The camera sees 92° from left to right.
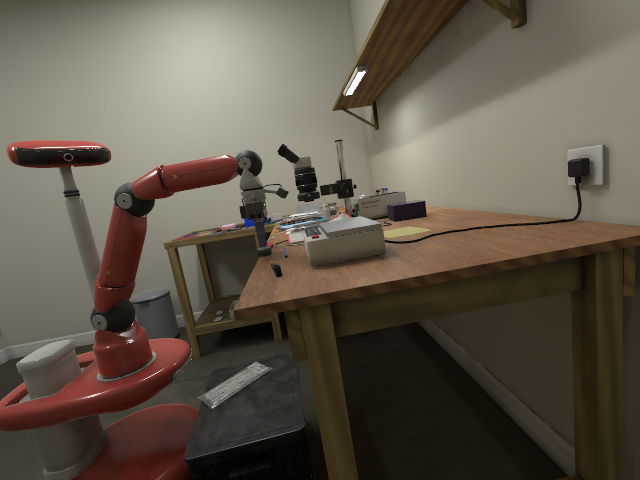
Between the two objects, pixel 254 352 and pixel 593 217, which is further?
pixel 254 352

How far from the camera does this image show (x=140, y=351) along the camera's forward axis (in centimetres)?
96.0

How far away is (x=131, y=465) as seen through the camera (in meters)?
0.956

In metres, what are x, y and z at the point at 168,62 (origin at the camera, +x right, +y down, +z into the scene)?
(-1.080, -1.265, 2.197)

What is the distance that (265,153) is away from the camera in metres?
2.353

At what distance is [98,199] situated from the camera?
2291 mm

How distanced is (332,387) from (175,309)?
2.267 m

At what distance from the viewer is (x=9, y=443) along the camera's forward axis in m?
1.412

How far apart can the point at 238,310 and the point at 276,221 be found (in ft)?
4.830

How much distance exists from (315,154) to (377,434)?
187.9 centimetres

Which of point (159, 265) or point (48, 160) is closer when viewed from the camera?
point (48, 160)

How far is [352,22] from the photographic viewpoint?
2270 mm

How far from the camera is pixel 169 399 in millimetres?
1549

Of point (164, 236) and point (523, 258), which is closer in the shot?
point (523, 258)

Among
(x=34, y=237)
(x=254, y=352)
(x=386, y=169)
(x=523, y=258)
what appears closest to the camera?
(x=523, y=258)

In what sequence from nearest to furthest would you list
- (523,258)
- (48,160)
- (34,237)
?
(523,258) < (48,160) < (34,237)

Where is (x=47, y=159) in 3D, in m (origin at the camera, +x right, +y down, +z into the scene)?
(-0.824, -0.243, 0.932)

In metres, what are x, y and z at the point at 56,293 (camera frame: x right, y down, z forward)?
(-2.021, 0.410, 2.365)

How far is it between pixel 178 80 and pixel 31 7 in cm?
101.8

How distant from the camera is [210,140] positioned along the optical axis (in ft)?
7.552

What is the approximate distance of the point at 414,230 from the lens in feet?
2.981

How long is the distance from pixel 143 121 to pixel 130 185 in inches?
68.19

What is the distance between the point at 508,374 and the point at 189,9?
2.836 meters
